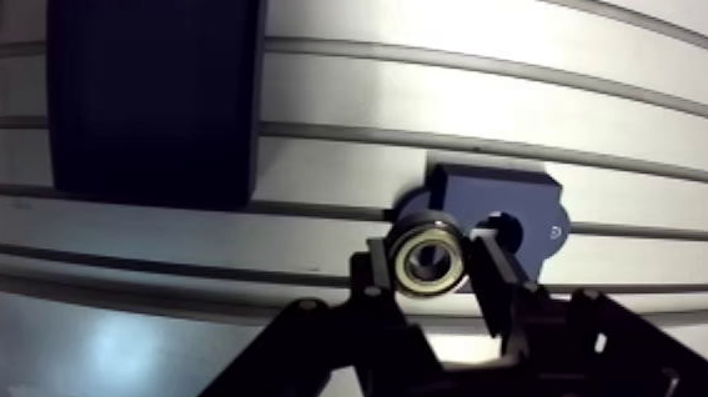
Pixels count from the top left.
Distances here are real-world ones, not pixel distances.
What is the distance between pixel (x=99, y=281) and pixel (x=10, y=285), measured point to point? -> A string stretched from pixel (x=99, y=281) to pixel (x=10, y=285) would measure 84 millimetres.
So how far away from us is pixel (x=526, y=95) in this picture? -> Pixel (x=526, y=95) appears at a camera distance of 274 millimetres.
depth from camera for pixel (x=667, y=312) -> Looking through the camera, pixel (x=667, y=312) is about 344 millimetres away.
